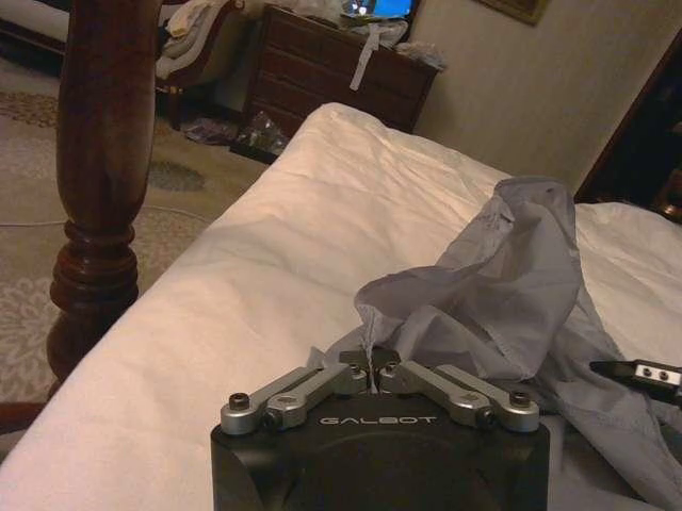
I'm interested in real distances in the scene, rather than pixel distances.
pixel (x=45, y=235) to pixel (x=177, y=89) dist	1.63 m.
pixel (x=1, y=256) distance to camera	1.20 m.
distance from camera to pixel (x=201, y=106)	3.29 m.
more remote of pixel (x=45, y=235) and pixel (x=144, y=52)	Pixel (x=45, y=235).
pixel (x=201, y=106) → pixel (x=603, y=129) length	3.22 m.
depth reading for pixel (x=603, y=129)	3.37 m.
